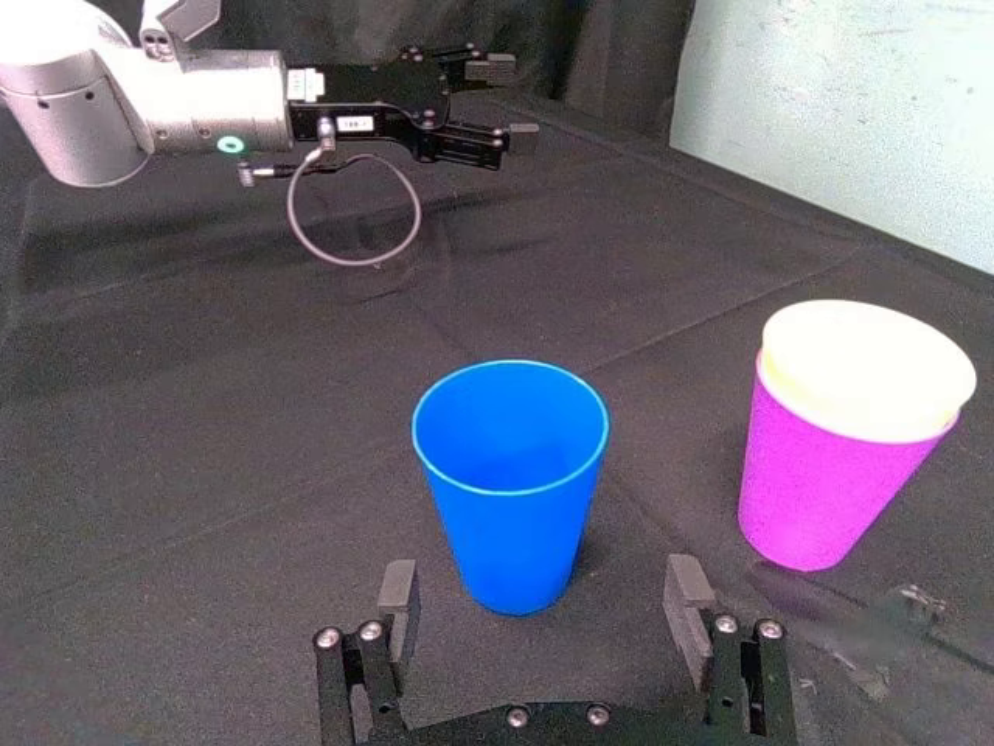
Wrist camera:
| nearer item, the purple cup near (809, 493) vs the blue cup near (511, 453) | The purple cup |
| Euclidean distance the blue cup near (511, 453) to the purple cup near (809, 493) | 4.3 inches |
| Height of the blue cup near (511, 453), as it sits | 3.3 inches |
